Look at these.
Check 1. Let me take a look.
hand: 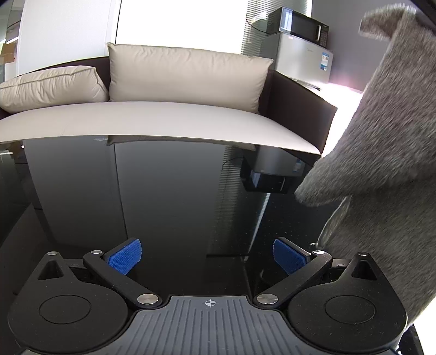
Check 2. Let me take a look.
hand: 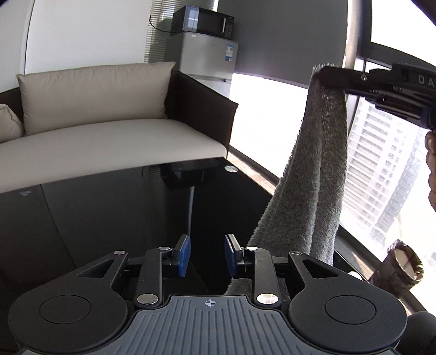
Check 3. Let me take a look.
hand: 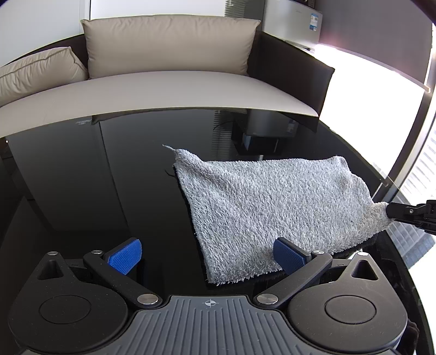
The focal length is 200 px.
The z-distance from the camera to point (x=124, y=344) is 3.8 centimeters.
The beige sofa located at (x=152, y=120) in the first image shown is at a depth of 69.1 centimeters.
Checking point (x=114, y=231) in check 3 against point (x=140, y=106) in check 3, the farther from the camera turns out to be point (x=140, y=106) in check 3.
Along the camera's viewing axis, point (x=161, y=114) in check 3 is 37.3 centimeters out.
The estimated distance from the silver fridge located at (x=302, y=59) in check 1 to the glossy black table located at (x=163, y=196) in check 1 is 149.4 centimeters.
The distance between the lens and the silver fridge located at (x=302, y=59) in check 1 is 114.5 centimeters.
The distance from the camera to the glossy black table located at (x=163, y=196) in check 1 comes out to 28.2 centimeters.
